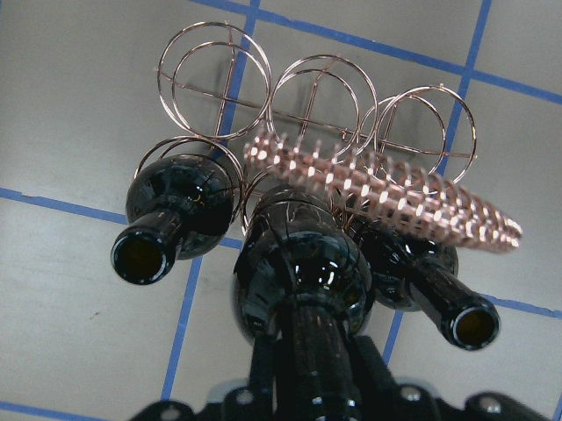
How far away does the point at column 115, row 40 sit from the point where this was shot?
Estimated at 16.0 in.
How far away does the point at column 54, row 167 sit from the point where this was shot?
Estimated at 16.5 in.
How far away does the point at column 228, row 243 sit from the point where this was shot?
Estimated at 17.5 in.
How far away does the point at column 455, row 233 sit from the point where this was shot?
Estimated at 4.8 in.
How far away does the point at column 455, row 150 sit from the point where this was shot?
Estimated at 17.6 in.
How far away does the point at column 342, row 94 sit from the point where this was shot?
Estimated at 17.0 in.
